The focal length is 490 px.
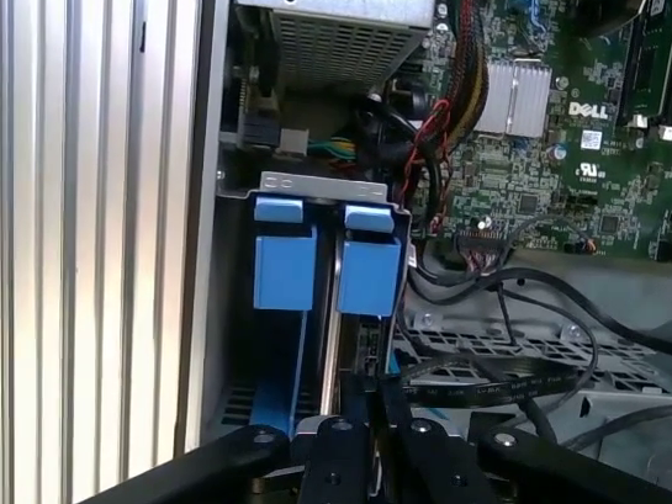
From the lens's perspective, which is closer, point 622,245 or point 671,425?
point 671,425

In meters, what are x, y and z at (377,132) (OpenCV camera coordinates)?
(0.023, -0.066, 0.269)

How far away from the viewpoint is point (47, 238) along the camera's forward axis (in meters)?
0.304

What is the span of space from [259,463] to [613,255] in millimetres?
313

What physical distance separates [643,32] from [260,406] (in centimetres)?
31.6

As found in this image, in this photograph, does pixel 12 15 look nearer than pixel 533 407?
No

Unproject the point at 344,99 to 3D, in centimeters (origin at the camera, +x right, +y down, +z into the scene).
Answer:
(0.5, -9.1, 28.9)

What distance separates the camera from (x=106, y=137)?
11.80 inches

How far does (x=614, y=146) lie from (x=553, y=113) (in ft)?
0.158

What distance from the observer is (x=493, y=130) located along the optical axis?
0.995 feet

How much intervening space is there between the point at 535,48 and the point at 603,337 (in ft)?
0.651

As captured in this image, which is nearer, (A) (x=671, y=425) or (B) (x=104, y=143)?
(A) (x=671, y=425)

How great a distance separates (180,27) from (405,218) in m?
0.213

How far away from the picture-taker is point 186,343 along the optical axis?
15.9cm

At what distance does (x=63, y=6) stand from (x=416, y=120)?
8.70 inches

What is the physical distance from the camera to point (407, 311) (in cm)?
33.2

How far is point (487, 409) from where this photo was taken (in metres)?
0.251

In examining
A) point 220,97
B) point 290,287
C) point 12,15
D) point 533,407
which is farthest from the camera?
point 12,15

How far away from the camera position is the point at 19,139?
0.293 meters

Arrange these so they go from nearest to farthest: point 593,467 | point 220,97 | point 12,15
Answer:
point 593,467, point 220,97, point 12,15

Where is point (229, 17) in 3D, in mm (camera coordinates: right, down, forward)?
(-33, -73, 149)

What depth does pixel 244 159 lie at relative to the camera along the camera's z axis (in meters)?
0.182

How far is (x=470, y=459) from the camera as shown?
3.75 inches
